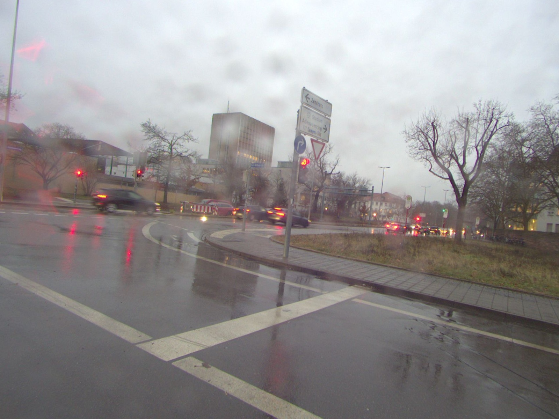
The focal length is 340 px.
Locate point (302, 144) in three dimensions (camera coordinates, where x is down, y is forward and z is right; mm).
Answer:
(-2009, 11150, 745)

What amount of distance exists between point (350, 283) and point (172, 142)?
53204 mm

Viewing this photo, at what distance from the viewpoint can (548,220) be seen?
6096 cm

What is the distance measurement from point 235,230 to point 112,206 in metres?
9.30

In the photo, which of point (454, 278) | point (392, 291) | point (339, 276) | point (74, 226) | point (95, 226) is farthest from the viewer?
point (95, 226)

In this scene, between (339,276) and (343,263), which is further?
(343,263)

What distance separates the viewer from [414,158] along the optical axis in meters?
25.4

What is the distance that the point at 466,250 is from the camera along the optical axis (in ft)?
62.1

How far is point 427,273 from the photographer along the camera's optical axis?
1042cm

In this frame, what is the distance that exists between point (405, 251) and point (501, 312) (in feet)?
19.1

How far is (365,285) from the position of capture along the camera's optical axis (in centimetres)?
856

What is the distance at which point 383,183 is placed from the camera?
71.7 meters

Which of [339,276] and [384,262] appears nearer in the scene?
[339,276]

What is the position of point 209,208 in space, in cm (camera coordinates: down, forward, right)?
(-4, 3196, -631)

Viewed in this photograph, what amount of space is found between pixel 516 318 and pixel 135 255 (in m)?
8.93

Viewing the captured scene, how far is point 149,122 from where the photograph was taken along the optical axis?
170 feet

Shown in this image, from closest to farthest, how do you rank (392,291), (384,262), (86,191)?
(392,291) → (384,262) → (86,191)

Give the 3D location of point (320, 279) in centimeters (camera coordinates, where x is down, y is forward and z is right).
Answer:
(176, 887, 109)

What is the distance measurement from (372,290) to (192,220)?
24.6m

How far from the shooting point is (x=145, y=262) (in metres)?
8.45

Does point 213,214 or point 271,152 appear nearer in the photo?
point 271,152

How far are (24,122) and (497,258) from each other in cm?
1885

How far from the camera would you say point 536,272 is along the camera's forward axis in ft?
39.1
